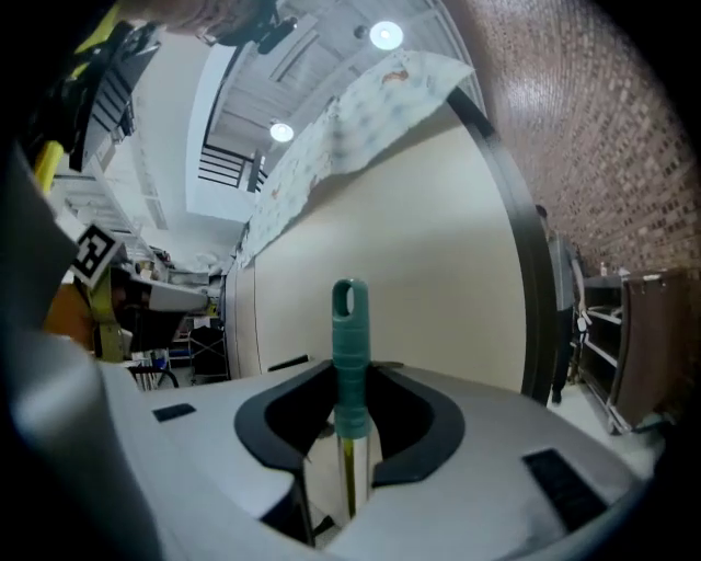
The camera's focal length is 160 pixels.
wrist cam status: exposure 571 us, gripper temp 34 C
(1) Looking at this photo, what's the depth of the spot at 438,253? A rough figure will do.
Solution: Approx. 19 cm
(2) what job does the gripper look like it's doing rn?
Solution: Holding a green-handled tool or pole
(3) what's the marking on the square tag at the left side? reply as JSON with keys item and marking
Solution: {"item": "square tag", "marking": "black and white fiducial-style pattern"}
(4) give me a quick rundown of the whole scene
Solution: Fisheye view from a gripper in a large indoor space with a high white ceiling and round lights. A green handle sits upright between the black jaws, in front of a big pale panel with a patterned cloth along its top edge. There's a brown mosaic-like surface and a dark shelf cart on the right, with a person partly visible near it, and cluttered shelving on the left.
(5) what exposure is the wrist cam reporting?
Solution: The wrist cam exposure is 571 us.
(6) Tell me how much more distant the surface at 408,313 is than the mop handle at 352,352. A rough figure will do.
Solution: Approx. 12 cm
